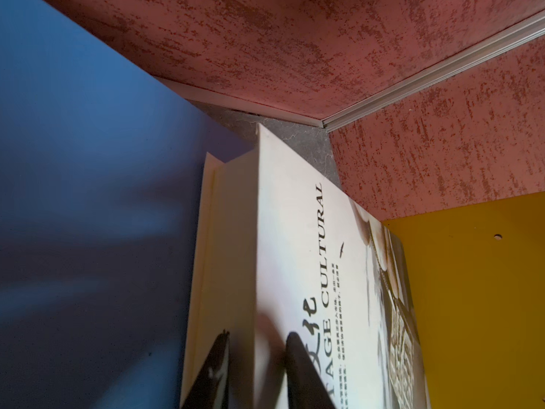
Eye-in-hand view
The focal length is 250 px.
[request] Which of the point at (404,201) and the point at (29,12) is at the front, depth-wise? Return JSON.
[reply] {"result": "point at (29,12)"}
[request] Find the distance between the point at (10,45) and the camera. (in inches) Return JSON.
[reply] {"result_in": 3.2}
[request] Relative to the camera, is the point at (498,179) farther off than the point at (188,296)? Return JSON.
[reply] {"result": true}
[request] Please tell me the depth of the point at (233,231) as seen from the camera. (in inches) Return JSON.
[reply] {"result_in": 4.2}
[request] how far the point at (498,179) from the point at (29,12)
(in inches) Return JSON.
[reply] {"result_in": 30.9}
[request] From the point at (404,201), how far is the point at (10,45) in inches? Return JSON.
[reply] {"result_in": 30.2}
